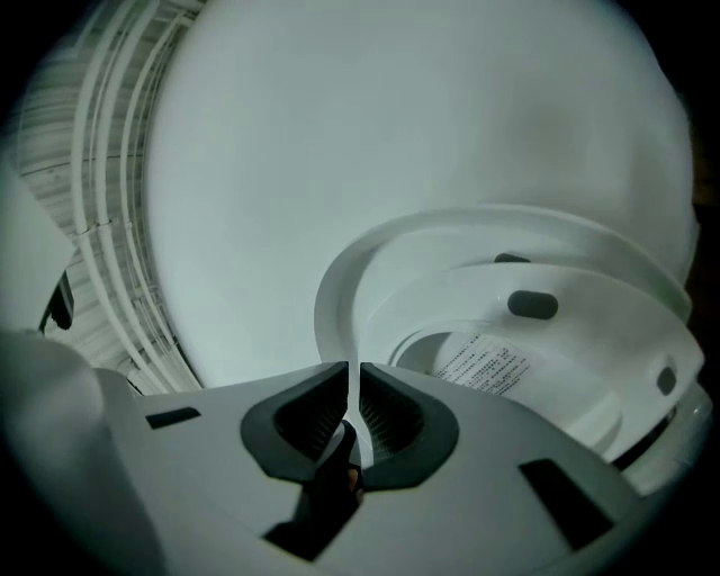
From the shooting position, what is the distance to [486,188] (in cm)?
14.1

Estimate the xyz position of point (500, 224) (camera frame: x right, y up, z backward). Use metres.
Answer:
(0.120, 0.053, -0.118)

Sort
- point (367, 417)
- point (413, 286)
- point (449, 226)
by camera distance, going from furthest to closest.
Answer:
point (413, 286) > point (449, 226) > point (367, 417)

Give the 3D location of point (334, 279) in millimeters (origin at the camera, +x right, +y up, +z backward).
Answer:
(-32, 8, -206)

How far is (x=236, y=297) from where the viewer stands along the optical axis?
1.094 feet

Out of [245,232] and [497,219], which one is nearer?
[497,219]

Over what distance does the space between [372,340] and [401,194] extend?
184 millimetres

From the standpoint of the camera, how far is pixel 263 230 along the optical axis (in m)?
0.253

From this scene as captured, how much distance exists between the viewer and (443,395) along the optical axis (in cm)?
6.5

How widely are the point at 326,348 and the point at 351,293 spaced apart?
92 millimetres

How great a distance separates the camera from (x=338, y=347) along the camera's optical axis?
0.786 ft

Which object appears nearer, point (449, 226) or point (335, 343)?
point (449, 226)

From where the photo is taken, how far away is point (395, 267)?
0.620 ft

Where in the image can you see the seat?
(584, 303)

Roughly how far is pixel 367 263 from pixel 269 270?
184mm

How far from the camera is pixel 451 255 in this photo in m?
0.155

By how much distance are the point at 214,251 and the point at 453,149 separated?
0.493 metres

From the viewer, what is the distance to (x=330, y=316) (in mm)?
227
